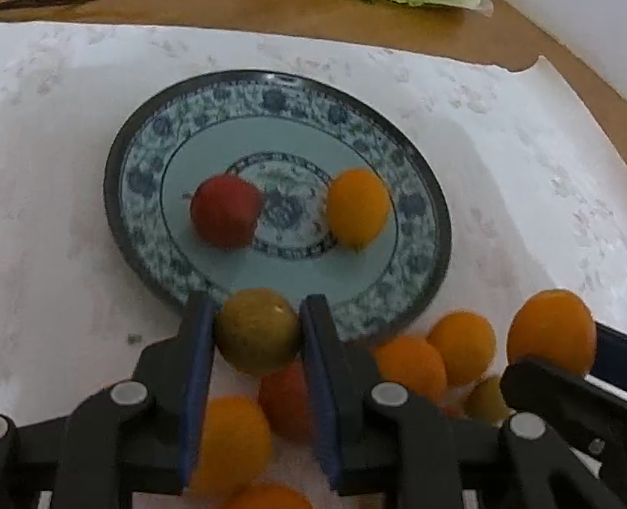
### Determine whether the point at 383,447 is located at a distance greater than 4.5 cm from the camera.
Yes.

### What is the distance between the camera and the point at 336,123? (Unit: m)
0.268 m.

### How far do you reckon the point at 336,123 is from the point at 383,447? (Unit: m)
0.222 m.

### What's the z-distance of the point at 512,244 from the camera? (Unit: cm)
27.1 cm.

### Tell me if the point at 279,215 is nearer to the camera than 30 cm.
Yes.

